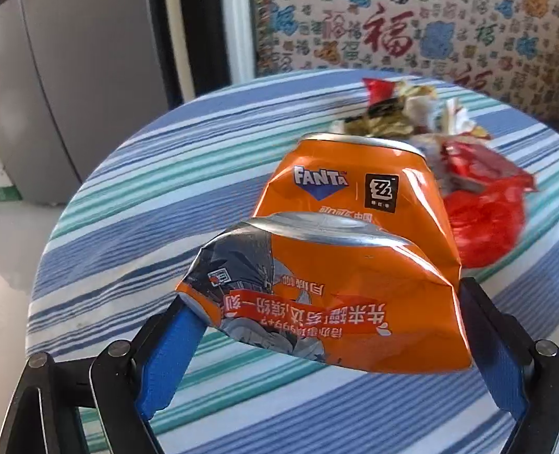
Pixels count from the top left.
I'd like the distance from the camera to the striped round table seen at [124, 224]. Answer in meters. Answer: 0.249
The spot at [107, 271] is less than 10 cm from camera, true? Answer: Nope
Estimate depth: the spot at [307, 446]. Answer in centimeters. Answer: 14.9
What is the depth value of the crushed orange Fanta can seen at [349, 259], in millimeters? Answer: 87
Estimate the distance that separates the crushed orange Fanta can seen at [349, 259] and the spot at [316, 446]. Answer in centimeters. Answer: 13.1
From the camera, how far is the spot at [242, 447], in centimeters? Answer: 15.1
